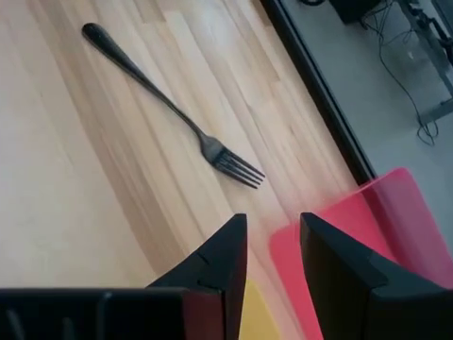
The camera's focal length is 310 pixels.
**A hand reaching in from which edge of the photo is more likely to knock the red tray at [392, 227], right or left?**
right

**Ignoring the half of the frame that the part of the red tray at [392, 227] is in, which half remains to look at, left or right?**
left

